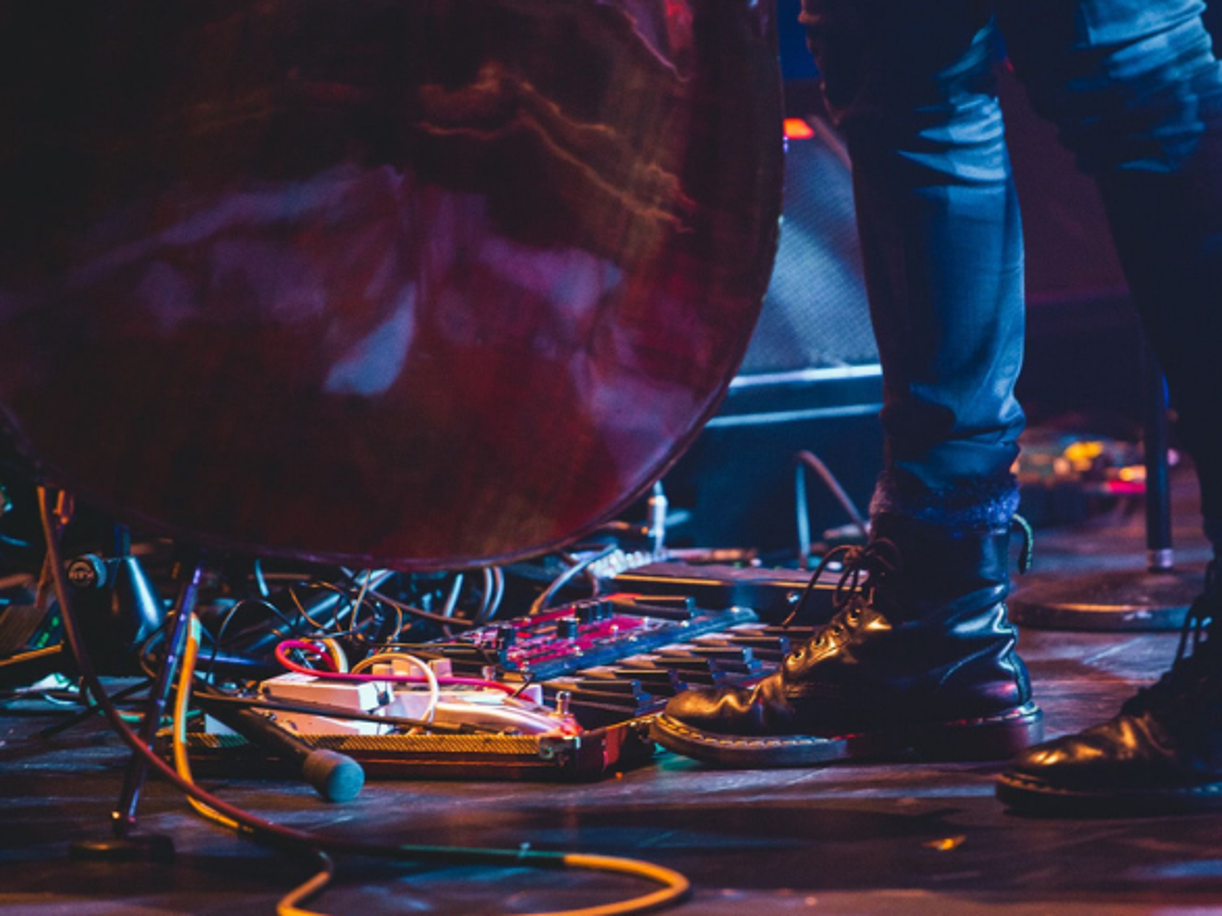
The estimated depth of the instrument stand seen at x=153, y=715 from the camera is 184.8 centimetres.
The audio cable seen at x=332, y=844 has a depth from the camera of 174.9 centimetres.
